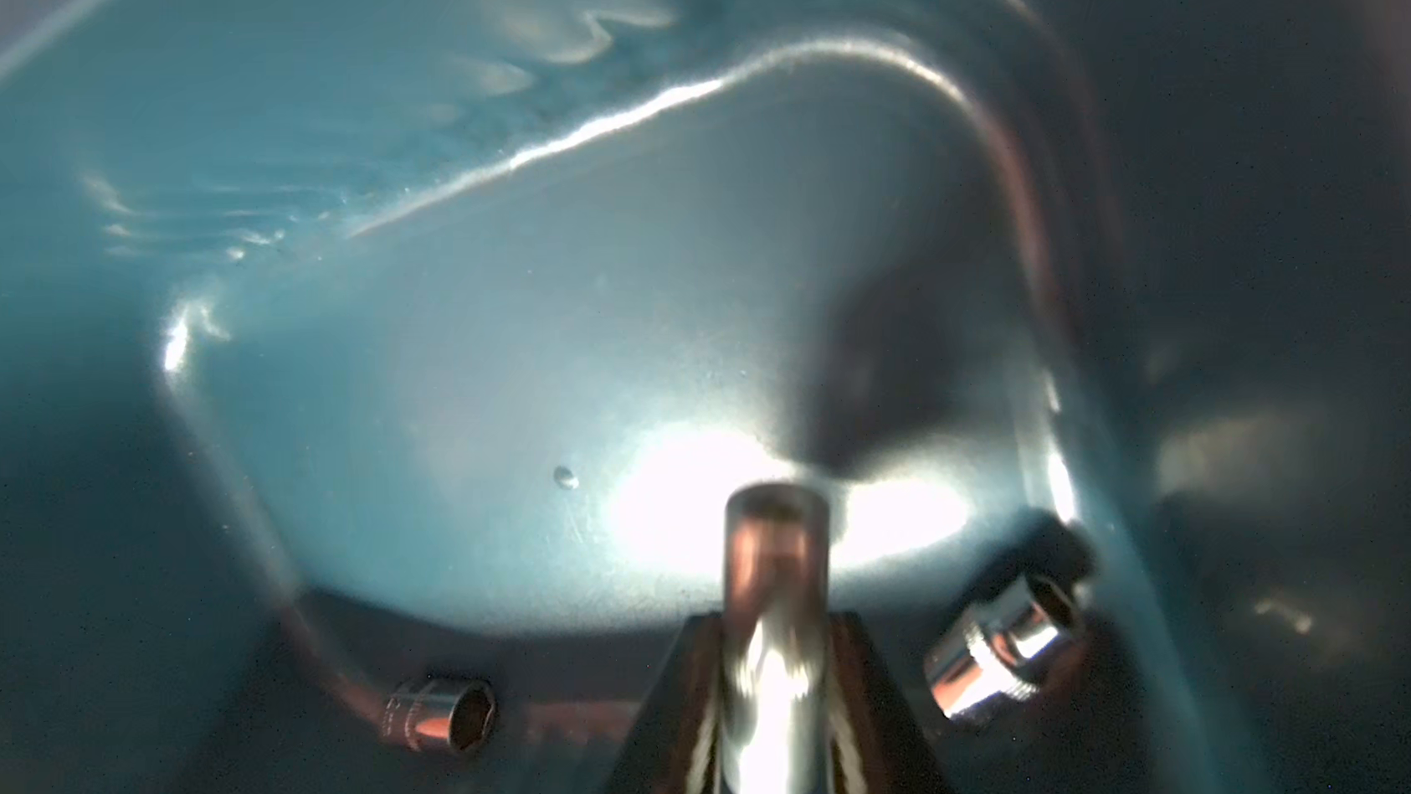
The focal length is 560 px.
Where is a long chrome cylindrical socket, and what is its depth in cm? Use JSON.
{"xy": [777, 516], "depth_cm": 8.3}
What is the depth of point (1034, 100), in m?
0.087
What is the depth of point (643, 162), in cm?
10.5
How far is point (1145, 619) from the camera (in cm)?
9.7
